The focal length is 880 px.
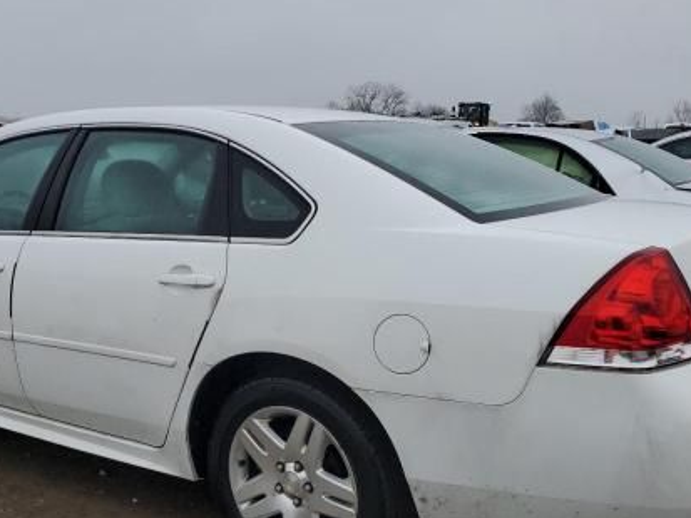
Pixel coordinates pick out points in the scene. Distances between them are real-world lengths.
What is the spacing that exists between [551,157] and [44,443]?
4.37m

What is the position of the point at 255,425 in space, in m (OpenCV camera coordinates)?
(-0.28, 0.52, 2.72)

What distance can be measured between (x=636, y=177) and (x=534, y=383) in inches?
181

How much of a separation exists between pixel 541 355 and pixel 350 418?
0.59 meters

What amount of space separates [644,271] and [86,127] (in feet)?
6.99

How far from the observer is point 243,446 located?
2.78m

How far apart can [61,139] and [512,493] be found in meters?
2.19

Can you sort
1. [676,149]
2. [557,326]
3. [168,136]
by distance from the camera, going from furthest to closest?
1. [676,149]
2. [168,136]
3. [557,326]

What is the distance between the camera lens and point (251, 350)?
2.64m

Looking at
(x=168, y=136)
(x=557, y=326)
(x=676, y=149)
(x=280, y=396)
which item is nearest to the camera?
(x=557, y=326)

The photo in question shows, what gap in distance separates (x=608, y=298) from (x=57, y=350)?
1.92m

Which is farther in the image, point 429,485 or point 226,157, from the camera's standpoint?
point 226,157

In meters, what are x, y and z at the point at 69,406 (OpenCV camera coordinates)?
(-1.01, 0.54, 3.16)

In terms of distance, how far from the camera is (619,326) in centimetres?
221

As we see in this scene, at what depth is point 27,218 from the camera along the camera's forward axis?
11.0 feet

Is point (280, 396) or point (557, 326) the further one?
point (280, 396)

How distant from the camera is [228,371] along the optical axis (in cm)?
279

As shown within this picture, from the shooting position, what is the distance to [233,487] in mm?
2827

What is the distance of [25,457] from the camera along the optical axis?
3.82 m

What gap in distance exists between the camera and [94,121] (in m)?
3.37

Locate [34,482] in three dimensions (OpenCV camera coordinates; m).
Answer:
(-1.29, 0.93, 3.55)

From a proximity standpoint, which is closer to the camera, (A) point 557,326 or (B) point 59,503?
(A) point 557,326

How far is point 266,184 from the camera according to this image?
282 cm
